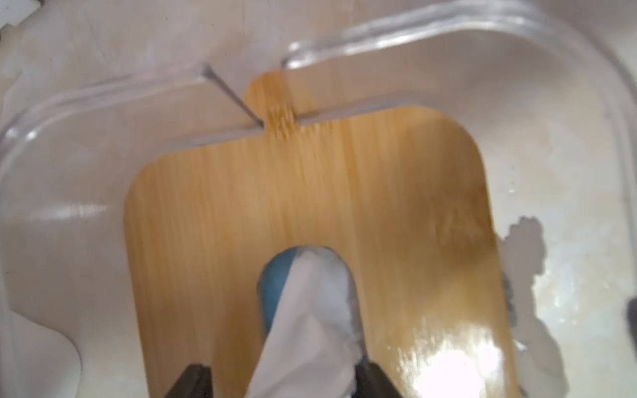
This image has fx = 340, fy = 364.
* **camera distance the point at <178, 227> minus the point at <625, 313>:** -6.0 centimeters
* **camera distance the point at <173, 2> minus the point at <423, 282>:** 6.1 centimeters
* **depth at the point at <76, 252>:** 16.6 centimeters
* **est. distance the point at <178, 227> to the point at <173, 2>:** 12.1 centimeters
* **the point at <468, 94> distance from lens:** 16.0 centimeters
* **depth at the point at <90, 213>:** 16.6 centimeters
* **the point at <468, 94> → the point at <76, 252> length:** 20.8 centimeters
